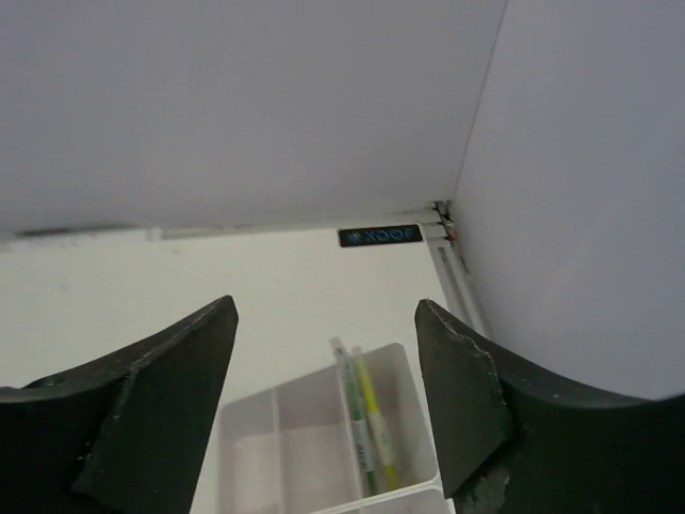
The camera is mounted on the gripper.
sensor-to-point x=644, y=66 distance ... 26 centimetres
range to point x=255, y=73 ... 44 centimetres
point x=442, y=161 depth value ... 55 centimetres
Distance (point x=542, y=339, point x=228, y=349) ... 35 centimetres
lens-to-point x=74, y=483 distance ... 6 centimetres
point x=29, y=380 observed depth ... 42 centimetres
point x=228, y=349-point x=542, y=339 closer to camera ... point x=228, y=349
